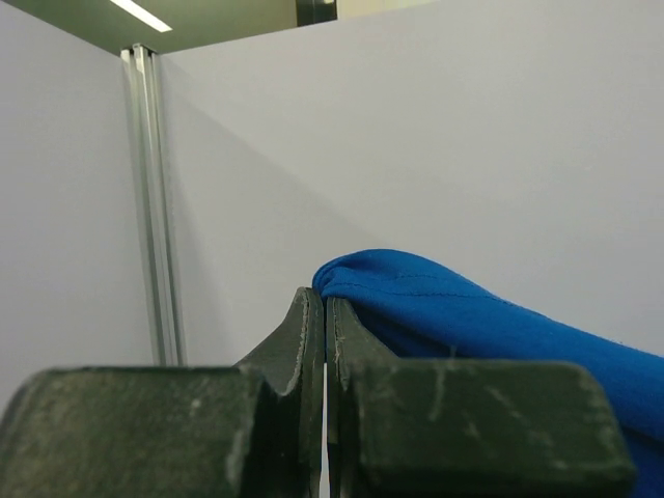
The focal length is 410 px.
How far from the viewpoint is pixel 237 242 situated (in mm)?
499

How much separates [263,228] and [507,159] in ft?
0.92

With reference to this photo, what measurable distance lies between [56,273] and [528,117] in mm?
490

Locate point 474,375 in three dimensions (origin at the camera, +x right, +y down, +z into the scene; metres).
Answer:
(0.012, 0.011, 0.035)

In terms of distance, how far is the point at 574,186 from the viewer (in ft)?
1.29

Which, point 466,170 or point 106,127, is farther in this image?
point 106,127

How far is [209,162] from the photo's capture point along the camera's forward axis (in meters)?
0.50

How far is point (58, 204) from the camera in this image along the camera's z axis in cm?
40.2

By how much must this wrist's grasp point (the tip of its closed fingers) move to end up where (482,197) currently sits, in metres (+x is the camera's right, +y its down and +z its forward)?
(0.157, -0.073, 0.268)

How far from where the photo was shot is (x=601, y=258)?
39.2cm

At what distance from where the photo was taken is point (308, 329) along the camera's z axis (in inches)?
4.13

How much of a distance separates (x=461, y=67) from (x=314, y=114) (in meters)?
0.16

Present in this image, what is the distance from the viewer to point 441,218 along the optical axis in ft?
1.41

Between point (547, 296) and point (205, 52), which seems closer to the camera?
point (547, 296)

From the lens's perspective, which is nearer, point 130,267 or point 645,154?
point 645,154

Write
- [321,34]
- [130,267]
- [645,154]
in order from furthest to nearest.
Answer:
[130,267] → [321,34] → [645,154]

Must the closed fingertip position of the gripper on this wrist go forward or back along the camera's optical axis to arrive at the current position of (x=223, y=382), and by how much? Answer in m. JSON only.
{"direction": "back", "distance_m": 0.116}

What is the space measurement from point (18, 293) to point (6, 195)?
0.09 m

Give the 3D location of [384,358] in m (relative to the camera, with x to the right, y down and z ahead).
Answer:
(0.011, 0.022, 0.085)

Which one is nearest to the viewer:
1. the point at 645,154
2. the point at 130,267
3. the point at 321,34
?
the point at 645,154

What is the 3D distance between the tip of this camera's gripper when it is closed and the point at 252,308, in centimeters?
36.7

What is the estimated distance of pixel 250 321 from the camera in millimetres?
502

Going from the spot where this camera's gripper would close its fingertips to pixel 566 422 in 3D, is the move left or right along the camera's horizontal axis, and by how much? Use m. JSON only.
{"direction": "right", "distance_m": 0.022}

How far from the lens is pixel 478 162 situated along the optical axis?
416 mm

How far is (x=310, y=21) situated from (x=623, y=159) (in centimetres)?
40.2

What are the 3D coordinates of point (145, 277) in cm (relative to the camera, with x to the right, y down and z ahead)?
(-23.2, 3.3, 50.3)

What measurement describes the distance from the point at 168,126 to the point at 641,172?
0.52 meters
